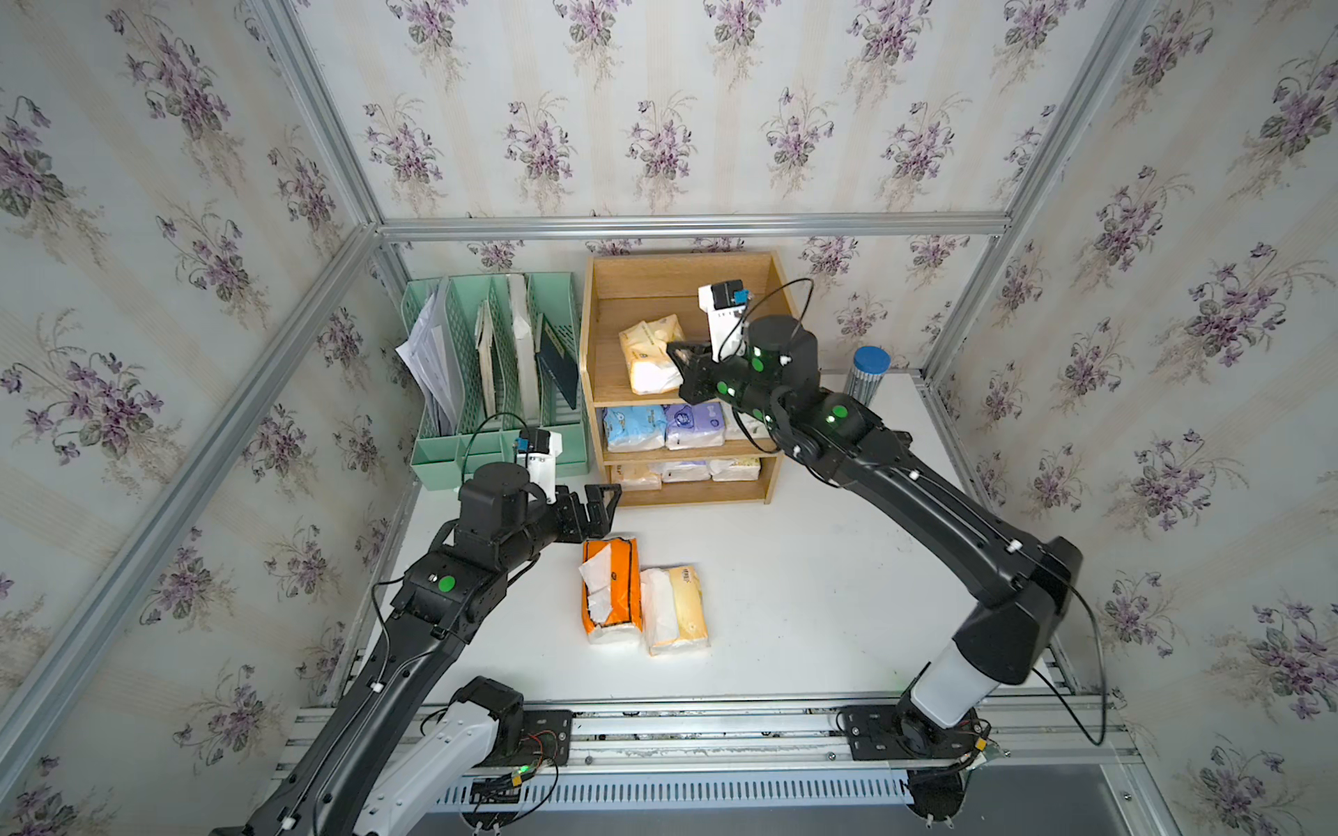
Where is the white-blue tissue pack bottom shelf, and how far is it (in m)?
(688, 470), 0.979 m
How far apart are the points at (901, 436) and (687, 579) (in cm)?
56.3
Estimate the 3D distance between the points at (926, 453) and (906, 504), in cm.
69.1
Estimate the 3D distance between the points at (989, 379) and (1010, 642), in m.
0.79
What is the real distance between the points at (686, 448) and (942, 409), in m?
0.73
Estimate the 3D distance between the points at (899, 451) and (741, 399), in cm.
17.6
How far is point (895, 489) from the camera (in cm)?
47.9
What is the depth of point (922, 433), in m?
1.12
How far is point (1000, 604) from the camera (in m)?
0.44
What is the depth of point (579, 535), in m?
0.62
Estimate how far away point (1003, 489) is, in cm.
103.2
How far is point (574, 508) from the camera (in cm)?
61.4
